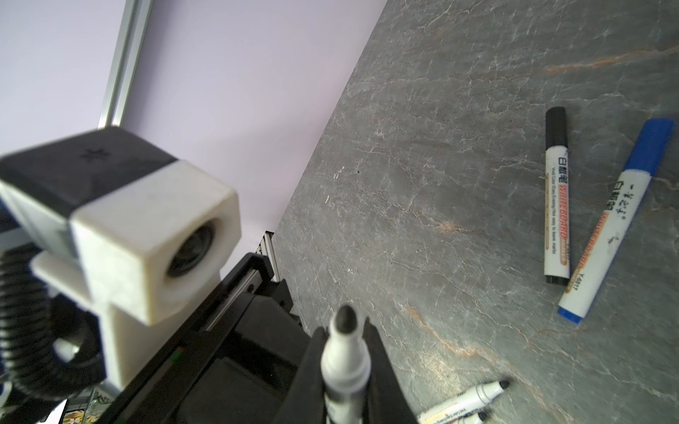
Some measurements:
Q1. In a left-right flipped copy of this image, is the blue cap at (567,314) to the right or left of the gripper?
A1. left

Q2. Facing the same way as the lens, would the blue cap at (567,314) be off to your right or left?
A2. right

